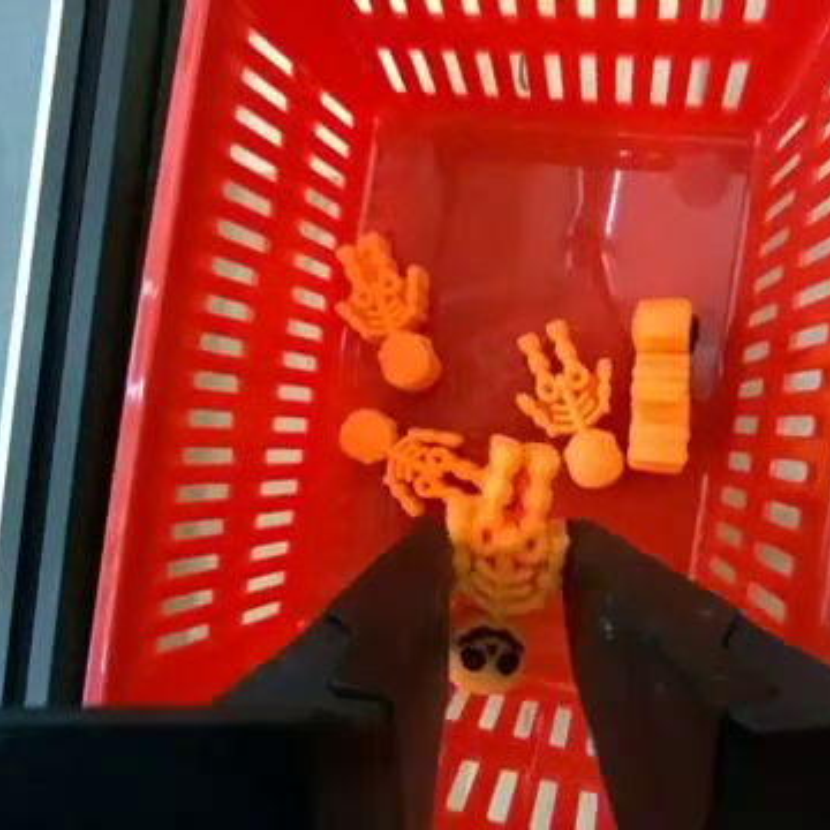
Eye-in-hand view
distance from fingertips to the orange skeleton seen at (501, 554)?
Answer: 0.9 centimetres.
